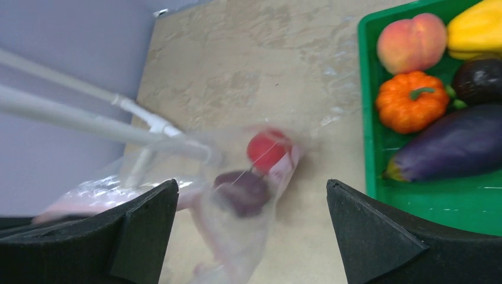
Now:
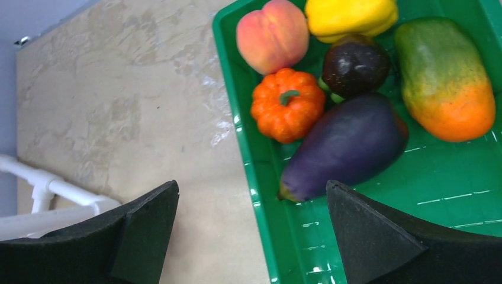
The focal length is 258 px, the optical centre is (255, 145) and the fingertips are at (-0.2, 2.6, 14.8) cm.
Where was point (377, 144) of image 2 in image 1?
out of view
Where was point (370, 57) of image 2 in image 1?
out of view
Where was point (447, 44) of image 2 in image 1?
out of view
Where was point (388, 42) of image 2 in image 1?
out of view
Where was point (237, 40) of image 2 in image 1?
[379, 41]
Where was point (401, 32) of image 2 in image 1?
out of view
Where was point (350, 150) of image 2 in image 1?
[476, 144]
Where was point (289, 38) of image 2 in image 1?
[432, 46]
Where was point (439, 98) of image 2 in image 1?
out of view
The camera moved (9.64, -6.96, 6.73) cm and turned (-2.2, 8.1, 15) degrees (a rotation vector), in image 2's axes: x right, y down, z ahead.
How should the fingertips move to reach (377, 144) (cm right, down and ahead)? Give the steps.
In image 1: out of view, so can't triangulate
Depth by eye ≈ 21.5 cm
Right of the camera = (x - centre x) * depth / focal length = (377 - 255) * 21.5 / 258 = 10.2 cm
Down from the camera = (y - centre y) * depth / focal length = (144 - 145) * 21.5 / 258 = -0.1 cm
From the fingertips = (right, down, depth) - fingertips = (10.2, -0.1, 21.5) - (-0.2, 2.6, 14.8) = (10.4, -2.7, 6.7) cm
Between the fingers? no
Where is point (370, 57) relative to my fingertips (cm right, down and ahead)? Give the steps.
In image 1: out of view, so can't triangulate
Depth by eye ≈ 23.3 cm
Right of the camera ≈ 10.4 cm
Down from the camera ≈ -8.1 cm
From the fingertips = (right, down, depth) - fingertips = (10.4, -8.1, 23.3) - (-0.2, 2.6, 14.8) = (10.6, -10.7, 8.5) cm
Between the fingers? no
